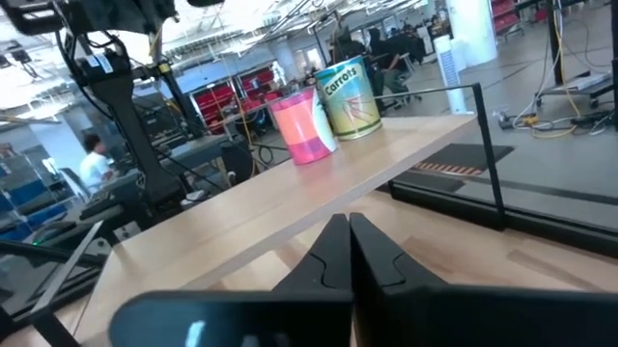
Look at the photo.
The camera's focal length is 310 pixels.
Q1. Range to the spot at <351, 143> (cm)? A rough figure will do.
A1. Around 43 cm.

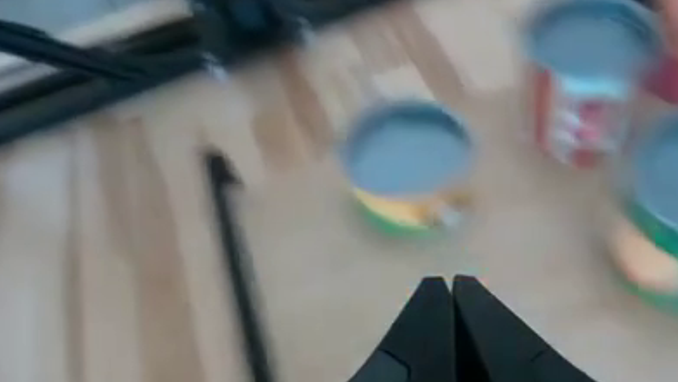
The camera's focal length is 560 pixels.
Q2. Range to the spot at <33, 297> (cm)? A rough figure will do.
A2. Around 50 cm.

